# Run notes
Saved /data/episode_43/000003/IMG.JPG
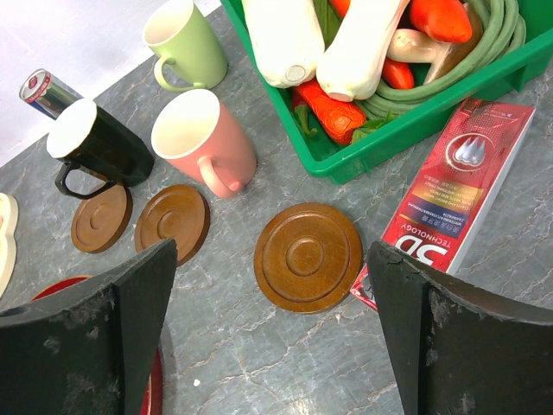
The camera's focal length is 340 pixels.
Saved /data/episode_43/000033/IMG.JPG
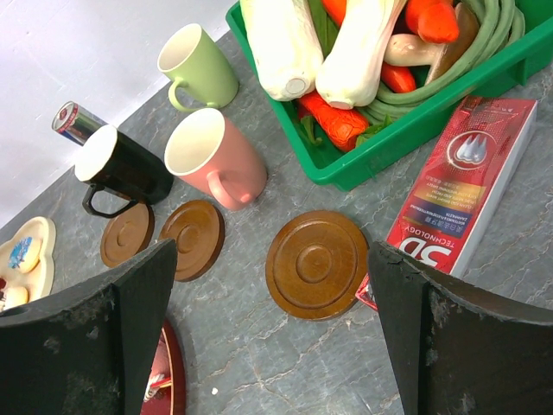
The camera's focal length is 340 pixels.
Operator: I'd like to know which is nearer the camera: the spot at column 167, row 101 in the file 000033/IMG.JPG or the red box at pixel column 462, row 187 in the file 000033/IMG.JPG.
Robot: Should be the red box at pixel column 462, row 187 in the file 000033/IMG.JPG.
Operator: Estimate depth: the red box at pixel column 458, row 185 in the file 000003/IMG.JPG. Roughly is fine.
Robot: The depth is 264 mm.
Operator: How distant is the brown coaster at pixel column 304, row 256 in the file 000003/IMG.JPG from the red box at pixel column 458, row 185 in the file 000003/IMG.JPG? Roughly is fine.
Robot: About 148 mm apart.
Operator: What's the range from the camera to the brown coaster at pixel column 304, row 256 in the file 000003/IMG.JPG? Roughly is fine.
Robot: That's 330 mm.
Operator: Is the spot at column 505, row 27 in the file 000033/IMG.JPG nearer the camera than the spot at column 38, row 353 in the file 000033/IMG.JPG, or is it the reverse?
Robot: The nearer one is the spot at column 38, row 353 in the file 000033/IMG.JPG.
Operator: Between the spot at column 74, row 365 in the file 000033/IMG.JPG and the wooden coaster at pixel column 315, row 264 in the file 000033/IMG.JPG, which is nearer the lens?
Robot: The spot at column 74, row 365 in the file 000033/IMG.JPG is closer.
